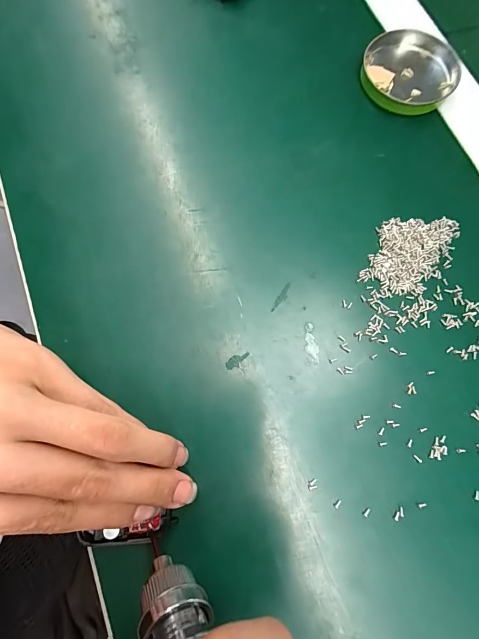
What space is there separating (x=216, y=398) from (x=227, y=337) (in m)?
0.035

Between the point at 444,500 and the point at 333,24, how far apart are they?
1.055 feet

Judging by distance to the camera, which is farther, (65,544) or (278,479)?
(65,544)

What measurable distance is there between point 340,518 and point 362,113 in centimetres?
26.0

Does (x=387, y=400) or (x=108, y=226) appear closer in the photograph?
(x=387, y=400)

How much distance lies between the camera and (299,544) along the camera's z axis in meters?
0.160

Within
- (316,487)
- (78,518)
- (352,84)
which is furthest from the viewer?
(352,84)

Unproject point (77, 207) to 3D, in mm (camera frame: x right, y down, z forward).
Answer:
(-103, -71, 205)

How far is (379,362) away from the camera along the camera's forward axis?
0.599 feet

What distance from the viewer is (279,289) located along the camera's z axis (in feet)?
0.640

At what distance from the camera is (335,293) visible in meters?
0.193

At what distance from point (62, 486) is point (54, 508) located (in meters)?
0.015

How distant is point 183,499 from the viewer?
0.508 ft

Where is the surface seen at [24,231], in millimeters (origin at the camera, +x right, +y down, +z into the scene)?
(-132, -54, 199)

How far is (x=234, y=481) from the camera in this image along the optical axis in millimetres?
169

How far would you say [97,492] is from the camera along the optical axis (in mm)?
128

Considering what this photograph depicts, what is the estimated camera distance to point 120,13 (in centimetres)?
23.6

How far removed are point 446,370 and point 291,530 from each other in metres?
0.121

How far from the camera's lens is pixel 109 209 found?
205 mm

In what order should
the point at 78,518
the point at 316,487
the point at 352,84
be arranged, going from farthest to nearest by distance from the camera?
the point at 352,84, the point at 316,487, the point at 78,518

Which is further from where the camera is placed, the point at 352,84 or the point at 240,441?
the point at 352,84

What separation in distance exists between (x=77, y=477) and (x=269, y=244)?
15.6 centimetres

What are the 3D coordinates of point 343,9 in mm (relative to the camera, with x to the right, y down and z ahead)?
(79, -236, 245)
